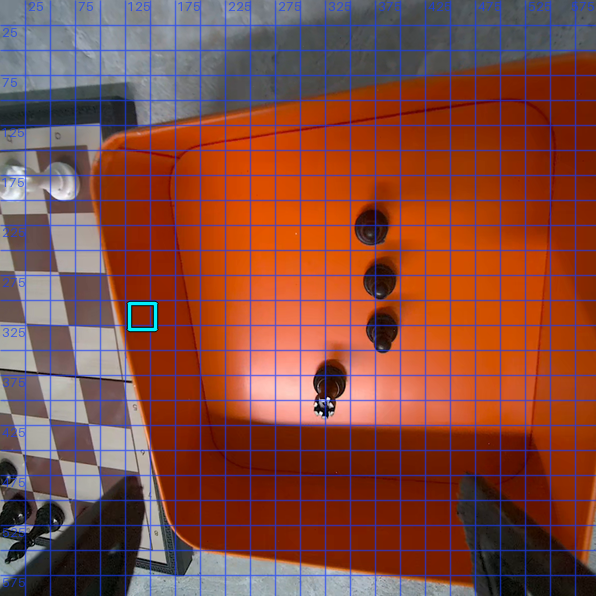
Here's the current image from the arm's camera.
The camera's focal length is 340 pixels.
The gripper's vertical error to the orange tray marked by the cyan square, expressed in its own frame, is 1.1 cm up.
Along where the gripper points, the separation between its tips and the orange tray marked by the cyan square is 7.5 cm.
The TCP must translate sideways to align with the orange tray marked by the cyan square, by 7.0 cm left.
